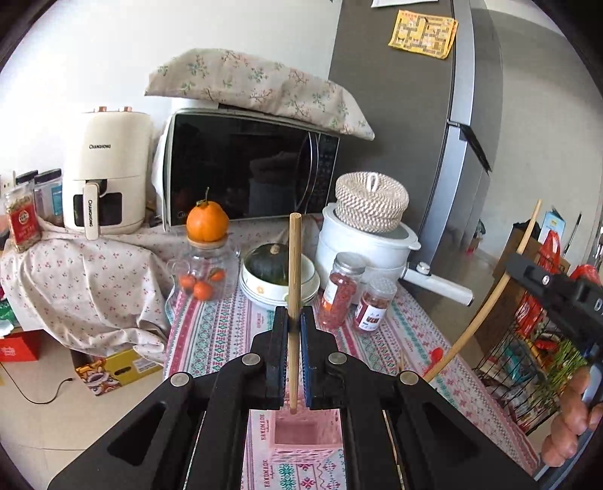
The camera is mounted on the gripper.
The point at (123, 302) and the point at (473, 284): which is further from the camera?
Of the point at (123, 302) and the point at (473, 284), the camera is farther from the point at (473, 284).

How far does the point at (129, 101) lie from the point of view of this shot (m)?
The picture puts the point at (129, 101) at a depth of 0.471 m.

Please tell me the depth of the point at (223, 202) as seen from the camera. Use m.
The point at (223, 202) appears at a camera distance of 0.514 m.

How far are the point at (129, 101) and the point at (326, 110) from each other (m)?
The vector from the point at (129, 101) to the point at (326, 110) has a length of 0.618 m.

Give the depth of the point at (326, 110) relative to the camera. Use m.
The z-distance from the camera to the point at (326, 110) is 0.511 m.

